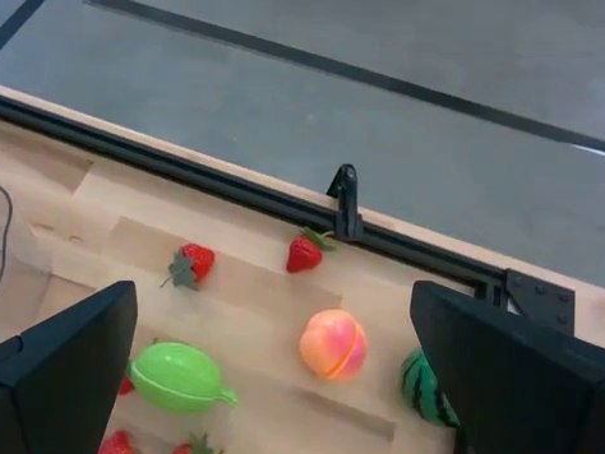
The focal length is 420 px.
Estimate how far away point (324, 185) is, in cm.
141.4
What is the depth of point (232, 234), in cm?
40.0
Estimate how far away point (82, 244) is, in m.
0.388
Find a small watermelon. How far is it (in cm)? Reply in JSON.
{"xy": [423, 395], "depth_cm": 30.1}
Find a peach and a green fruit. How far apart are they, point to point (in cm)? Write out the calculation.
Peach: pixel (332, 339), depth ≈ 32.1 cm
Green fruit: pixel (174, 371), depth ≈ 30.7 cm
Gap in the image plane ≈ 12.1 cm
Depth gap = 32.1 - 30.7 = 1.4 cm
Straight-line distance = √(gap in the image plane² + depth gap²) = √(12.1² + 1.4²) = 12.2 cm
